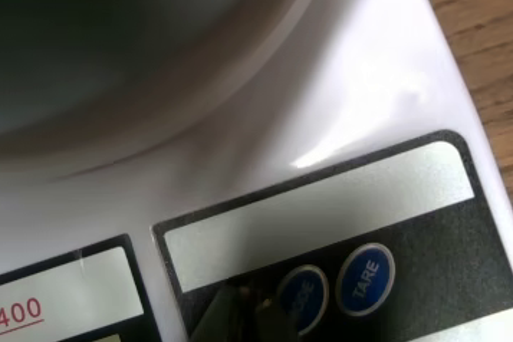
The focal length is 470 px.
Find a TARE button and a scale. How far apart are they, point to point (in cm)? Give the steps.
TARE button: pixel (368, 269), depth ≈ 9.6 cm
Scale: pixel (16, 285), depth ≈ 9.9 cm
Difference in the image plane ≈ 7.5 cm
Depth difference = 9.9 − 9.6 = 0.3 cm
Straight-line distance = √(difference in the image plane² + depth difference²) = √(7.5² + 0.3²) = 7.5 cm
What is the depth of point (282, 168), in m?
0.099
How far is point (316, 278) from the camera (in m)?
0.097
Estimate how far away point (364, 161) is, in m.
0.098
